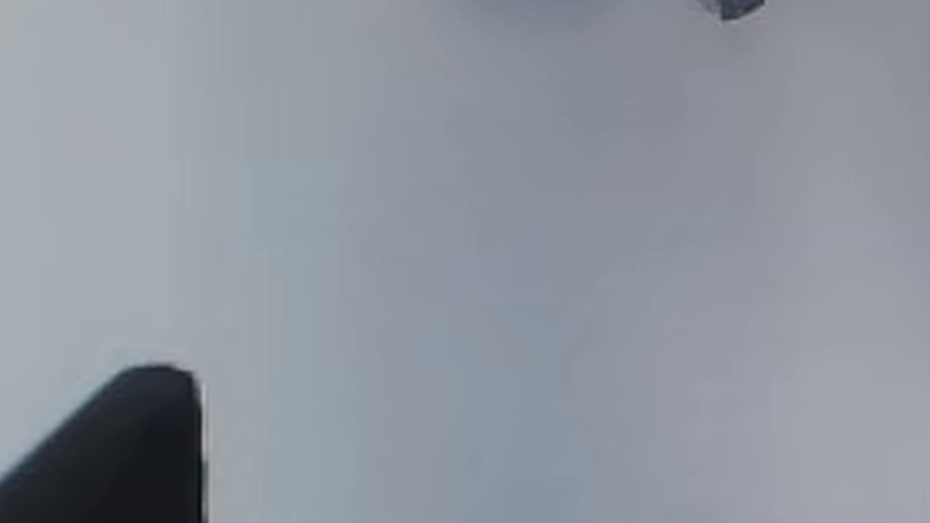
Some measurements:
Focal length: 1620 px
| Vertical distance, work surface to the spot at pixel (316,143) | 0.0 cm. |
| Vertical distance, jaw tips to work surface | 14.7 cm. |
